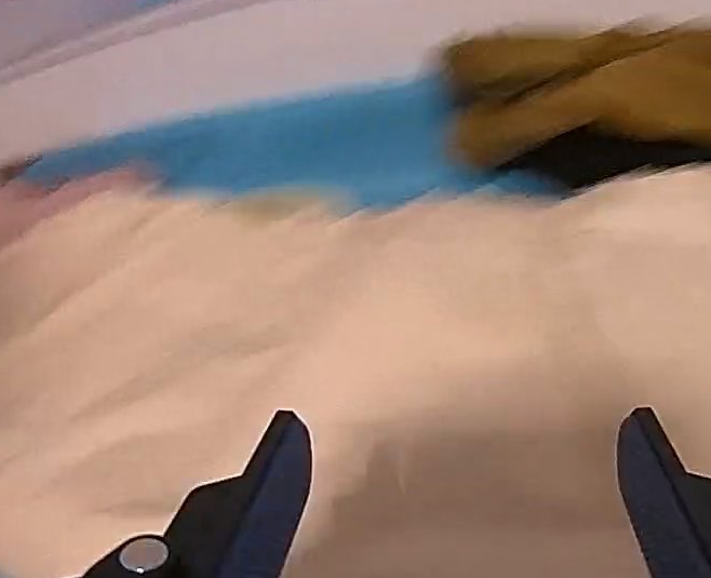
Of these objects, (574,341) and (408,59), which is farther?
(408,59)

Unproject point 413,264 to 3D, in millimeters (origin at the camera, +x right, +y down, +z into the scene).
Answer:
(22, -10, 261)

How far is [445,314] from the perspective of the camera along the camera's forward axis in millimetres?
230

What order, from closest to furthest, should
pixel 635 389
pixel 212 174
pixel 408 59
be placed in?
1. pixel 635 389
2. pixel 408 59
3. pixel 212 174

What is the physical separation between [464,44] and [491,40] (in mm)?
20

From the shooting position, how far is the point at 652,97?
293 millimetres

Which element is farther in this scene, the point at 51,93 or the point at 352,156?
the point at 51,93

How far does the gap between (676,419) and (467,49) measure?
0.282 m

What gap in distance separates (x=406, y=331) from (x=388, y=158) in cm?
27.7

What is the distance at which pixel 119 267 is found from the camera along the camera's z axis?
0.362 m

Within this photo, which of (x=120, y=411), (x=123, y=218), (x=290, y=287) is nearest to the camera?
(x=120, y=411)

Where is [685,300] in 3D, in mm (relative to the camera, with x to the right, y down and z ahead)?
(109, 5, 204)

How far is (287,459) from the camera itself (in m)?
0.108

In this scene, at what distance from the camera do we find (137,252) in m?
0.371

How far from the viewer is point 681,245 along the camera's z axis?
0.230 metres

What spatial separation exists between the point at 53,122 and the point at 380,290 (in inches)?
22.95

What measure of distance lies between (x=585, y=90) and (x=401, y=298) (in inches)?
6.05

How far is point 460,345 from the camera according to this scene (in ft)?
0.705

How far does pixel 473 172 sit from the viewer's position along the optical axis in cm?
41.3

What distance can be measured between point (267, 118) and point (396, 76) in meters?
0.120

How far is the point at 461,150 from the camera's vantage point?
16.34 inches

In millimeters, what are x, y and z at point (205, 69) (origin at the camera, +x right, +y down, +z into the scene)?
(-140, -196, 577)
